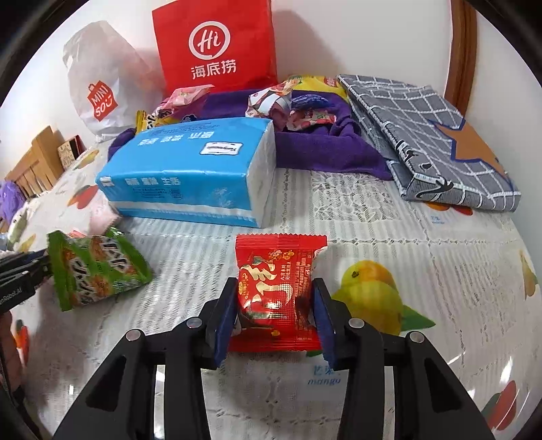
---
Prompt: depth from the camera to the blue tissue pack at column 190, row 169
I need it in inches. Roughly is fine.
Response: Around 5 inches.

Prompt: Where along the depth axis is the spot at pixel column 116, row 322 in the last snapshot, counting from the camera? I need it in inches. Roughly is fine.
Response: It's about 4 inches away.

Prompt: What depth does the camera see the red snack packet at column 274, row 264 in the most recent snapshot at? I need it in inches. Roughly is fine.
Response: Around 4 inches.

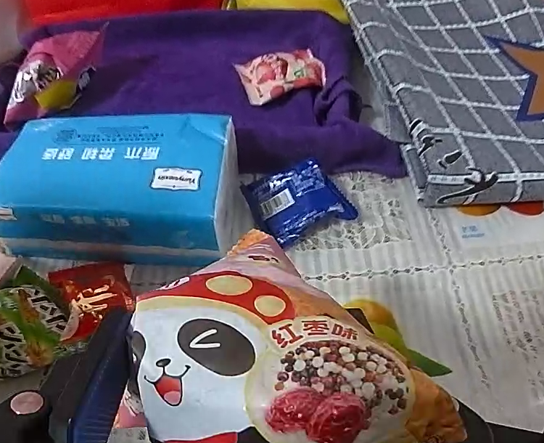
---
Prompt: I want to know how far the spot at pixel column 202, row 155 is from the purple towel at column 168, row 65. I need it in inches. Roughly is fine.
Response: Around 8 inches.

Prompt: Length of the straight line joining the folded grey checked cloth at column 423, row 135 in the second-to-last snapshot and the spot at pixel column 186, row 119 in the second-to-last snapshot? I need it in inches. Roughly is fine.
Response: Approximately 14 inches.

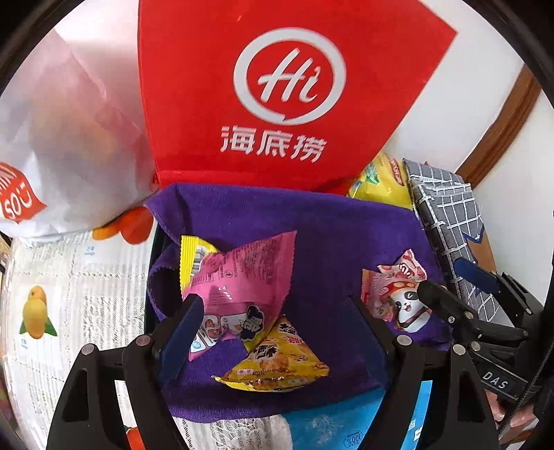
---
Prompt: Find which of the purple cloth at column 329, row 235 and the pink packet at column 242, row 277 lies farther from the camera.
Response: The purple cloth is further.

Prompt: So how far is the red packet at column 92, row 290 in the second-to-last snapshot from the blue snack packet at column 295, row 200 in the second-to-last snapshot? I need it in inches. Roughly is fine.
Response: Around 5 inches, point to point.

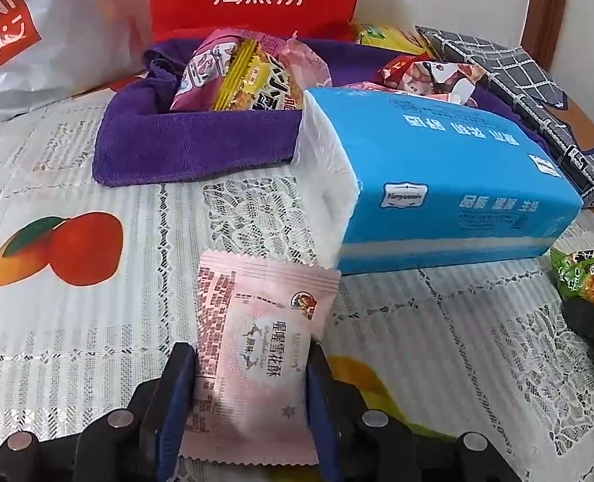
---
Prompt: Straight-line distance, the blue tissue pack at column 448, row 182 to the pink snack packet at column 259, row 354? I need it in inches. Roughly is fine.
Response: 4 inches or so.

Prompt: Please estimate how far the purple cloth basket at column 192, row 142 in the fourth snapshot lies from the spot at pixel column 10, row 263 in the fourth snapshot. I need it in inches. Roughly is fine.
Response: Somewhere around 5 inches.

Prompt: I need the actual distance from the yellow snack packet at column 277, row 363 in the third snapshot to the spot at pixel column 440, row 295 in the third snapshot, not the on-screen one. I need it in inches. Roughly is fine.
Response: About 5 inches apart.

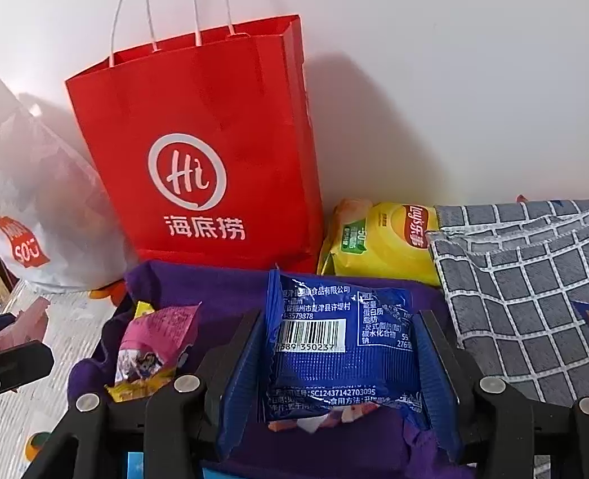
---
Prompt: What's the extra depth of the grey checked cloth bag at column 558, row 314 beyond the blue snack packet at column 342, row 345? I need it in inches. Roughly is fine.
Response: by 7 inches

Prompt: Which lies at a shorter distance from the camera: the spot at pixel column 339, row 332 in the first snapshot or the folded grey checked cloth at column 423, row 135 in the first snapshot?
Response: It's the spot at pixel column 339, row 332 in the first snapshot.

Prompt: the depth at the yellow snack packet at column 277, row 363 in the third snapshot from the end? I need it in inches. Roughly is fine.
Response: 4 inches or so.

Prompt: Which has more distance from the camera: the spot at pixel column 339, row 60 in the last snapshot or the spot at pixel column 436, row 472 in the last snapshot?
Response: The spot at pixel column 339, row 60 in the last snapshot is further away.

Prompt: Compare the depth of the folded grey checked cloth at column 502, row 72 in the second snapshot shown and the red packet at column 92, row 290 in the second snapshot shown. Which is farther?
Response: The folded grey checked cloth lies farther out.

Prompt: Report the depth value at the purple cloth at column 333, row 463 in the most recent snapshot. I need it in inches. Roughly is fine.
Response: Its depth is about 9 inches.

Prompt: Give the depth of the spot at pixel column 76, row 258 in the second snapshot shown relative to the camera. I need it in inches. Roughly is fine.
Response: It's about 11 inches away.

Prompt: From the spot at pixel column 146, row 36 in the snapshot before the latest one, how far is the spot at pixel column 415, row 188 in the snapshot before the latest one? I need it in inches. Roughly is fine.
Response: Approximately 15 inches.

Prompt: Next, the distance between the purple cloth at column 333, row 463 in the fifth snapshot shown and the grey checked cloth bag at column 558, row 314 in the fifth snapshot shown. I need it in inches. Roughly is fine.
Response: 10 inches

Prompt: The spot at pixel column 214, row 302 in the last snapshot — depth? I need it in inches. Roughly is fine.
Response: 15 inches.

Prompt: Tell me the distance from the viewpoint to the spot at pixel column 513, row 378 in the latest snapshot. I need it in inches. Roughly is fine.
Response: Around 9 inches.

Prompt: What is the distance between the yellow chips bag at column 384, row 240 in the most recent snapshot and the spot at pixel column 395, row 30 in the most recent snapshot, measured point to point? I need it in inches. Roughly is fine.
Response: Somewhere around 9 inches.

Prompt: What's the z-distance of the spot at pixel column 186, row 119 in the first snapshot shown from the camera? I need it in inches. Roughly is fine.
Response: The camera is 10 inches from the spot at pixel column 186, row 119 in the first snapshot shown.

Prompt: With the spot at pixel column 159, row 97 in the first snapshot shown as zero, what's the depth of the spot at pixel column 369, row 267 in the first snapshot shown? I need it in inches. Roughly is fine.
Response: My estimate is -8 inches.

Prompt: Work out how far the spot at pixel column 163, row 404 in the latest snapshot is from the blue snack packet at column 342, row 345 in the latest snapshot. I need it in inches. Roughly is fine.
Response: It's about 2 inches.

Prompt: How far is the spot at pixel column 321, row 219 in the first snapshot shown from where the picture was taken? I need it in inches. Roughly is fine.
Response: About 6 inches from the camera.

